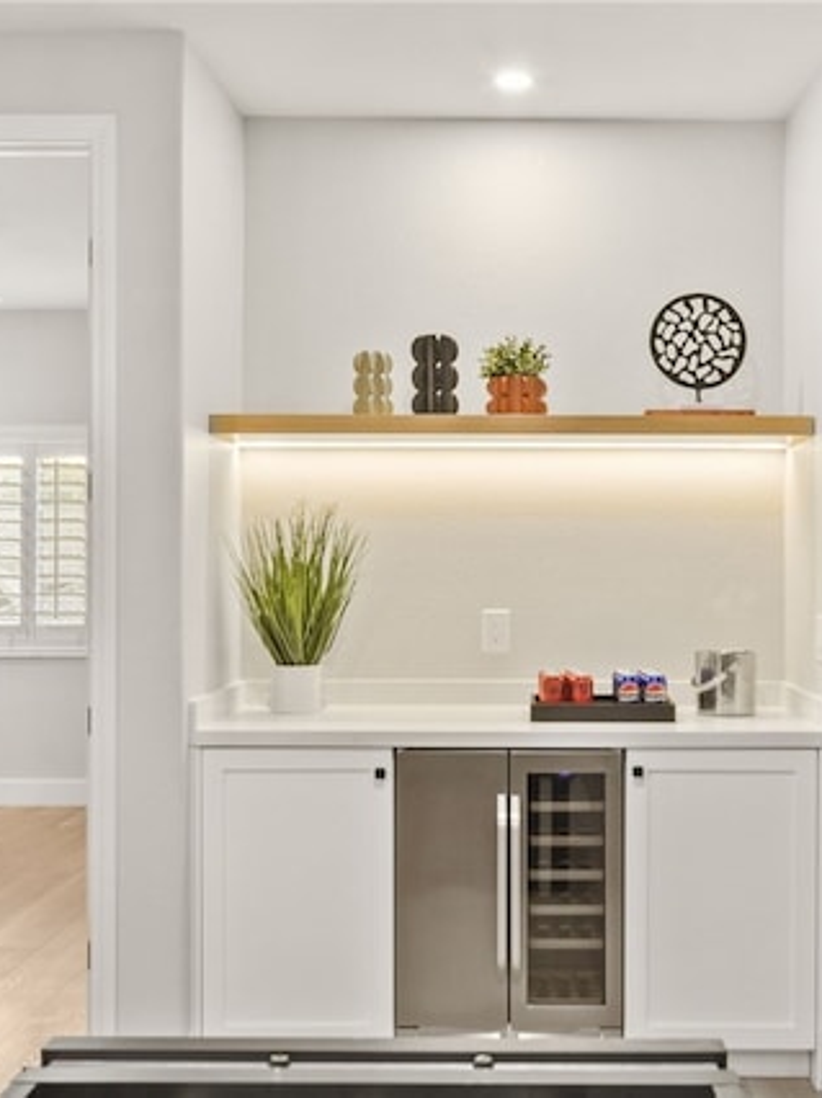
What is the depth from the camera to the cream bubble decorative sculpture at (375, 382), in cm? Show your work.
Edges: (373, 350), (372, 415)
Real size across the view ≈ 18.7 cm
Size in the image = sqrt((373 - 372)^2 + (415 - 350)^2) = 65 px
Focal length ≈ 1320 px
Depth = focal length * real size / size in the image = 1320 * 18.7 / 65 = 379.8 cm
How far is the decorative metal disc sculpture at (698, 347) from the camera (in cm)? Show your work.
Edges: (698, 292), (698, 403)
Real size across the view ≈ 32.9 cm
Size in the image = 403 - 292 = 111 px
Depth = focal length * real size / size in the image = 1320 * 32.9 / 111 = 391.2 cm
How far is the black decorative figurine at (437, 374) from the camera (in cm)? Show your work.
Edges: (434, 334), (434, 414)
Real size across the view ≈ 23.3 cm
Size in the image = 414 - 334 = 80 px
Depth = focal length * real size / size in the image = 1320 * 23.3 / 80 = 384.4 cm
